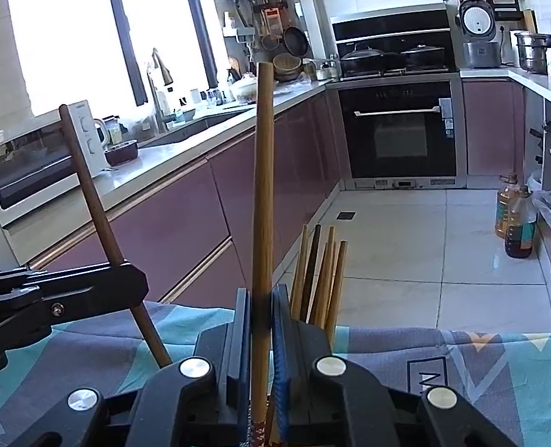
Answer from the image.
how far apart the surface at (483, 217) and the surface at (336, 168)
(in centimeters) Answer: They're about 103.9 centimeters apart.
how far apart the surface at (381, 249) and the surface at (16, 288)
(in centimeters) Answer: They're about 174.6 centimeters apart.
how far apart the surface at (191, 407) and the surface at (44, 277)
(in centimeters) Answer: They're about 11.9 centimeters apart.
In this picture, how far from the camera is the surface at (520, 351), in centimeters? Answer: Estimated at 27.2 centimeters.
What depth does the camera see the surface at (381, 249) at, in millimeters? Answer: That's 1752 millimeters.
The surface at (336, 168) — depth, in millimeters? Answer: I'd estimate 2412 millimeters.
